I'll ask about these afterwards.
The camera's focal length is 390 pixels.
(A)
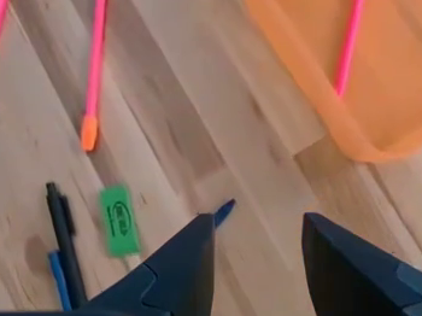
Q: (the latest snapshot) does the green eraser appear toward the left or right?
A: left
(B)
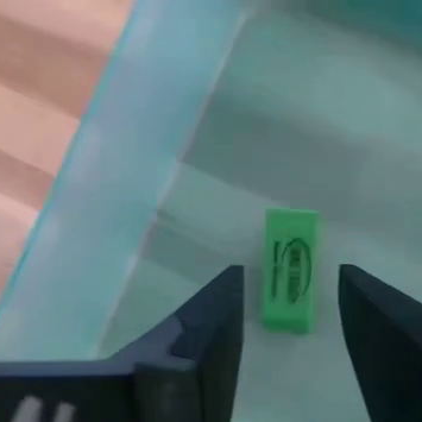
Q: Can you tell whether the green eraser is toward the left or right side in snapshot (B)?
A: right
